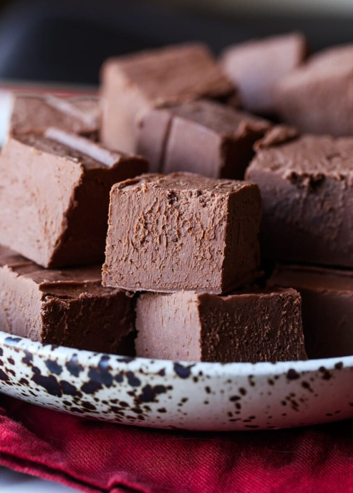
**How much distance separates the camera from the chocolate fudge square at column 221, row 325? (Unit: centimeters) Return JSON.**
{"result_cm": 20.4}

